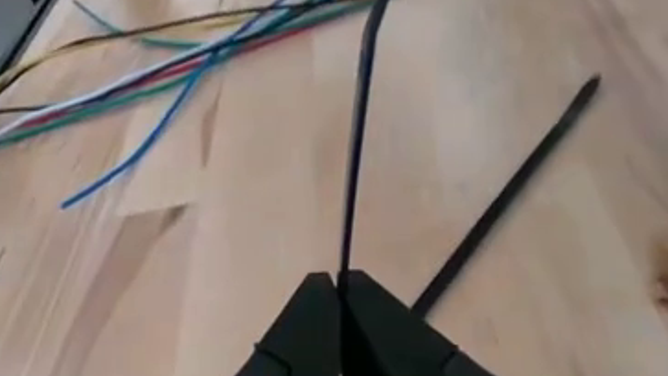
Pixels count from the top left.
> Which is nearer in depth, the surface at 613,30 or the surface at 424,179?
the surface at 424,179
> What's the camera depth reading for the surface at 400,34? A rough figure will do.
0.27 m
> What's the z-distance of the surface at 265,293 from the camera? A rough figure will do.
0.19 m
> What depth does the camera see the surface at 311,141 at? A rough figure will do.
0.23 m
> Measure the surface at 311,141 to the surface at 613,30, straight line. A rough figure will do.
0.12 m
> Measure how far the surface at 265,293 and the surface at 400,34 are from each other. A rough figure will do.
0.14 m
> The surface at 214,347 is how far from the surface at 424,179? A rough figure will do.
0.09 m
